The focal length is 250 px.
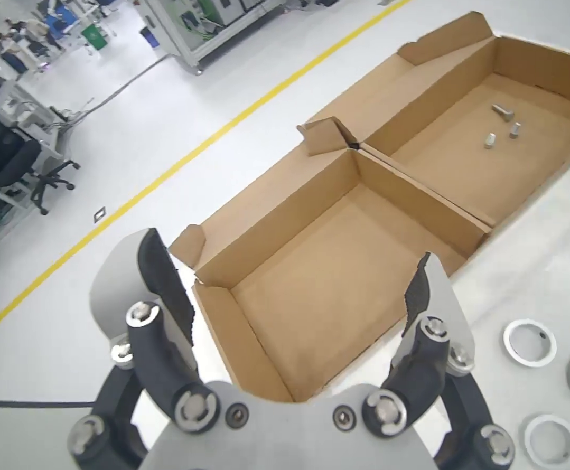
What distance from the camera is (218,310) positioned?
0.353 metres

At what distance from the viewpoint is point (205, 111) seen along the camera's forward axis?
2198 millimetres

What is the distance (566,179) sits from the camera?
308mm

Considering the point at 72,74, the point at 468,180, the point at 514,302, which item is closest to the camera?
the point at 514,302

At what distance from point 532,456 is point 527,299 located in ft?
0.511

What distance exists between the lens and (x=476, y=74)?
16.37 inches

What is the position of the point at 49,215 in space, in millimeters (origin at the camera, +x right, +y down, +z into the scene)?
(-2281, -194, 2381)

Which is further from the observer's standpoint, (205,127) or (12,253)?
(12,253)

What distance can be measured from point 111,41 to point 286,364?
6462mm

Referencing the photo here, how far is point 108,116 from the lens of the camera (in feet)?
9.829

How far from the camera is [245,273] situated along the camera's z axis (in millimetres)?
417

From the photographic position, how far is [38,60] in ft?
14.918

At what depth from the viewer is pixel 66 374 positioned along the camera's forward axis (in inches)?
54.48

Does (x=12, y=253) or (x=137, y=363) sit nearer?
(x=137, y=363)

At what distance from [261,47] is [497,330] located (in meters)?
2.913

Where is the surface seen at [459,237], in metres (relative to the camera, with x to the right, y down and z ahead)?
(0.211, 0.003, 0.296)

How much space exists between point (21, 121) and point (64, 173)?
2.532ft

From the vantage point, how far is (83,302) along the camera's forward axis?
1.616 meters

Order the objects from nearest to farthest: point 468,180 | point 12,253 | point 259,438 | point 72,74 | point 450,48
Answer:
point 259,438, point 468,180, point 450,48, point 12,253, point 72,74

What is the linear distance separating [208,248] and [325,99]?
1604mm

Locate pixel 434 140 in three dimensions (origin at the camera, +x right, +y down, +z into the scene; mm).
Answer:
(251, -158, 414)

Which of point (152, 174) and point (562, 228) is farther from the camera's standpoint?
point (152, 174)

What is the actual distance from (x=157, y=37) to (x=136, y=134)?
3.896ft
